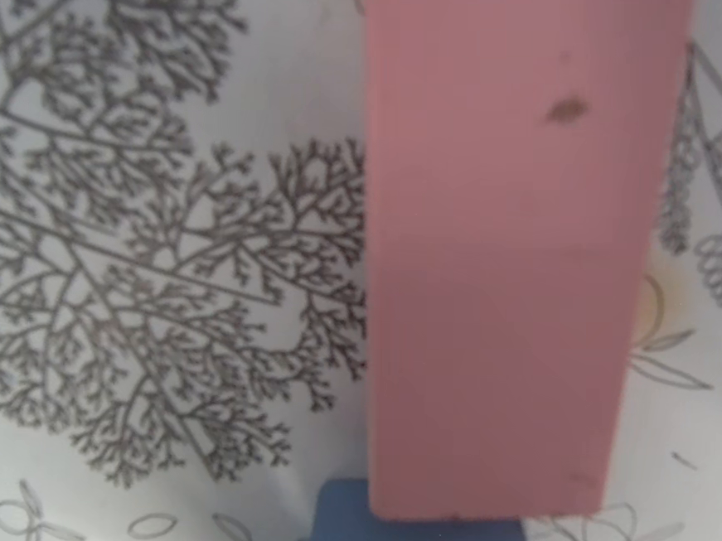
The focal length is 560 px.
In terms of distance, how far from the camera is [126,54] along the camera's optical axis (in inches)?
2.57

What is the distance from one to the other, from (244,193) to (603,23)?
42 millimetres

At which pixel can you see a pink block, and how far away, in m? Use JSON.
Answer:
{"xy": [517, 206], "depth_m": 0.054}

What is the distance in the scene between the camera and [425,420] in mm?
61

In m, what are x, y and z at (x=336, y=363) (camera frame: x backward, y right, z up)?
(-0.076, -0.003, -0.012)

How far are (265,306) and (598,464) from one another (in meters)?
0.045

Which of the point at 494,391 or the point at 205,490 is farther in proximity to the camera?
the point at 205,490

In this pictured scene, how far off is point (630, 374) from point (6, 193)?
0.273 ft

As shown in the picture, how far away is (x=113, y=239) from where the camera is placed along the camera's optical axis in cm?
7.2

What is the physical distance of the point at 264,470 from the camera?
82 millimetres

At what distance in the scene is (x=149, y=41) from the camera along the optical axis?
6.5 centimetres

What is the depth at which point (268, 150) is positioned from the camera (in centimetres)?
6.8

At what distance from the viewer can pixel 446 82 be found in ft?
0.167

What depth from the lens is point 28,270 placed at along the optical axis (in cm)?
7.4

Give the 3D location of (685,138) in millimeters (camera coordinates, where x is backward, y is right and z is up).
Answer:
(-66, 39, 15)

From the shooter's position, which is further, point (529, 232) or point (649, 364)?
point (649, 364)
